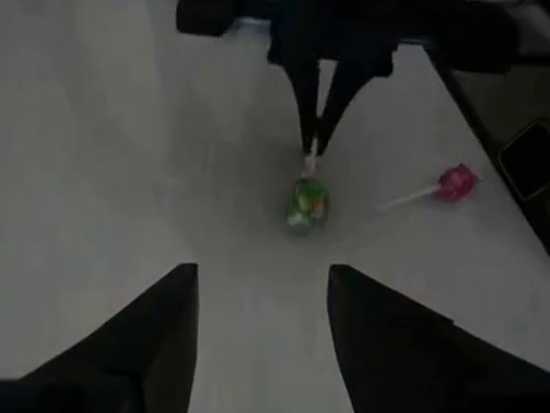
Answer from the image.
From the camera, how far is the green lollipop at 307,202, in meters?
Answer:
Looks like 0.285 metres.
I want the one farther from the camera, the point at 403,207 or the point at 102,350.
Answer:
The point at 403,207 is the more distant one.
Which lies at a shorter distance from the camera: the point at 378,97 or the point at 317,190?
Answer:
The point at 317,190, I think.
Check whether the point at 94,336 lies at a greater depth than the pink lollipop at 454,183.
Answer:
No.
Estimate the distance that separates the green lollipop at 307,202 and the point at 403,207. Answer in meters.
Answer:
My estimate is 0.079 metres.
